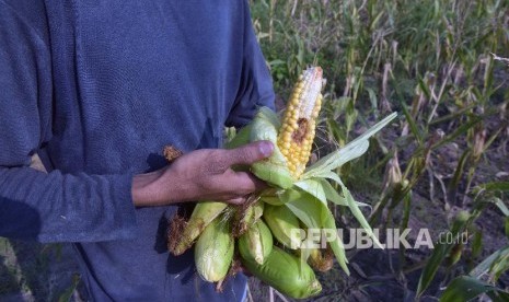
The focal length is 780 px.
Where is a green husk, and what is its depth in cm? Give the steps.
Location: (286, 274)
Edges: (242, 259), (321, 289)
Span in the image = sqrt((321 - 242)**2 + (289 - 259)**2) = 85 px
Physical span ~ 10.6 cm
Distance = focal length * physical span / span in the image = 780 * 10.6 / 85 = 97.3 cm
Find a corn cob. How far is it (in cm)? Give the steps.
Location: (301, 120)
Edges: (291, 174), (312, 67)
Span in the image = sqrt((312 - 291)**2 + (174 - 67)**2) = 109 px
Physical span ~ 12.9 cm
Distance = focal length * physical span / span in the image = 780 * 12.9 / 109 = 92.3 cm
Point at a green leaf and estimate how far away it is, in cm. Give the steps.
Location: (346, 151)
Edges: (302, 177), (396, 115)
Span in the image = sqrt((396 - 302)**2 + (177 - 115)**2) = 113 px
Physical span ~ 14.6 cm
Distance = focal length * physical span / span in the image = 780 * 14.6 / 113 = 100.8 cm
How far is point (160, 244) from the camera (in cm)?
98.9
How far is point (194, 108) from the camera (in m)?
0.980
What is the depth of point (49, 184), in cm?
87.9
